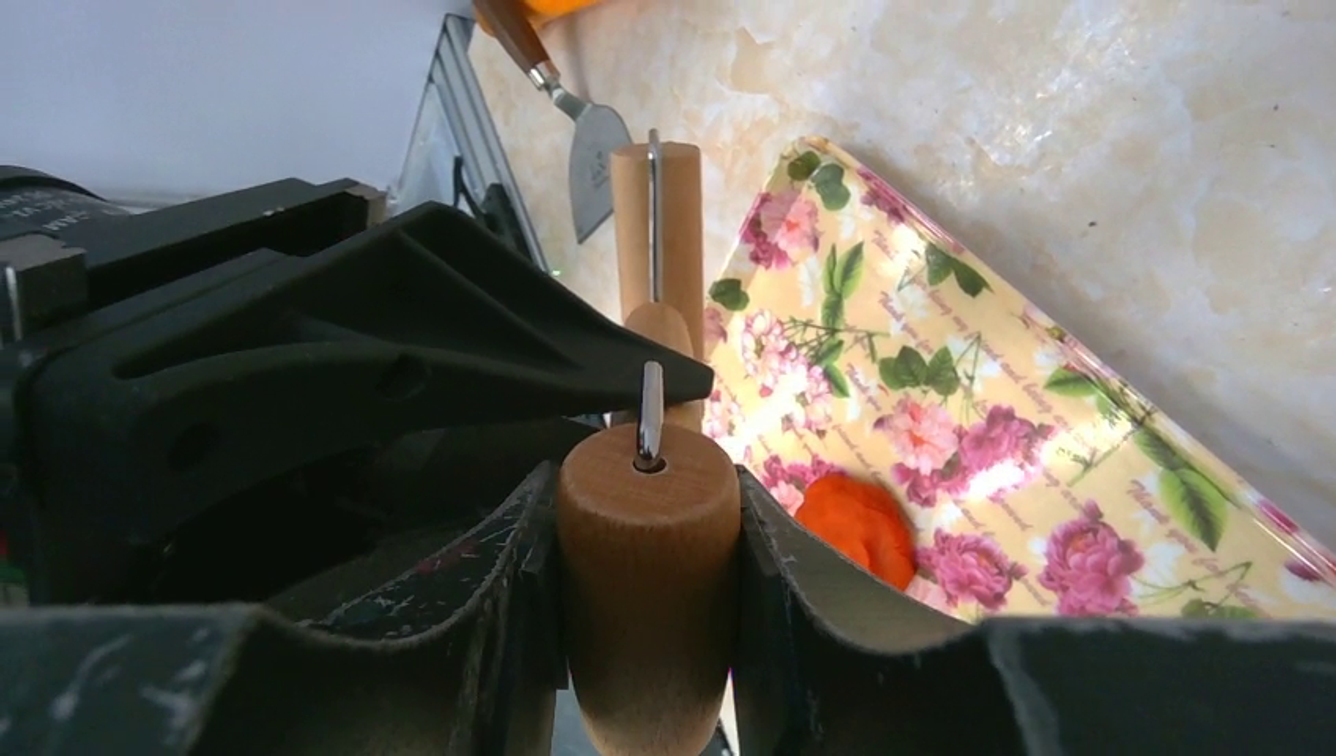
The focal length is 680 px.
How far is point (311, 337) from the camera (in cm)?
10.7
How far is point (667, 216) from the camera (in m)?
0.195
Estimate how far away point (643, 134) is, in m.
0.425
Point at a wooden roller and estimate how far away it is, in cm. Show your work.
Location: (646, 481)
Edge pixels: (563, 559), (734, 559)
Apparent size = 734 − 563 = 171 px
True size ≈ 2.7 cm
Depth = focal length × true size ÷ apparent size = 680 × 2.7 ÷ 171 = 10.7 cm
